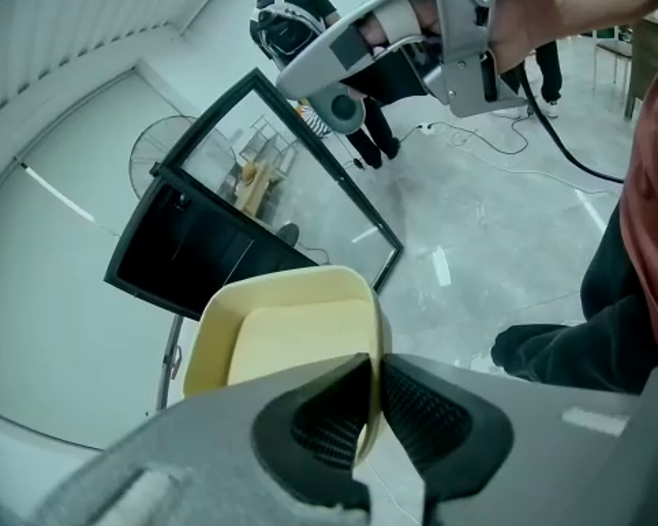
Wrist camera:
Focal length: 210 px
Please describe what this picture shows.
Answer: The picture shows a gripper holding a pale yellow container in a bright room with a glossy floor, with a dark-framed appliance with a glass door, a fan and several people nearby.
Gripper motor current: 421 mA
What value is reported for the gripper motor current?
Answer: 421 mA
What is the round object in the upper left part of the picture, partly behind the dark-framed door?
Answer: It is a fan with a circular wire guard.
what's the gap in depth from the point at [321, 305] to the point at [437, 237]
Tell me briefly.
Answer: Roughly 32.5 inches farther from the camera.
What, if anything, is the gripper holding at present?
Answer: The gripper is holding the rim of a pale yellow, open container.
Tell me if the container at [288, 332] is beyond 10 inches from the camera. (yes/no)
Answer: No
